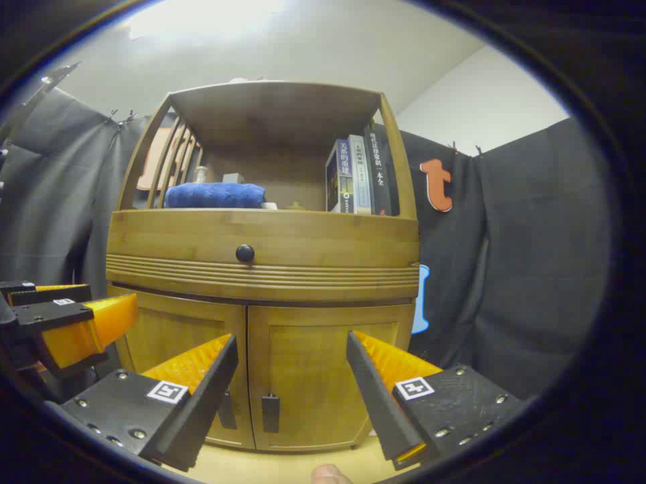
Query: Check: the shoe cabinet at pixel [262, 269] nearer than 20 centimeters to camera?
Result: no
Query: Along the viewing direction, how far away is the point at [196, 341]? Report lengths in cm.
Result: 26 centimeters
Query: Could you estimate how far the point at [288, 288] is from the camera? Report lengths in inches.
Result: 11 inches
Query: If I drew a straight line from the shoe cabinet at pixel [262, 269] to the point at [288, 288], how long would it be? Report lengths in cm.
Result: 5 centimeters
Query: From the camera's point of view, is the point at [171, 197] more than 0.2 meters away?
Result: yes
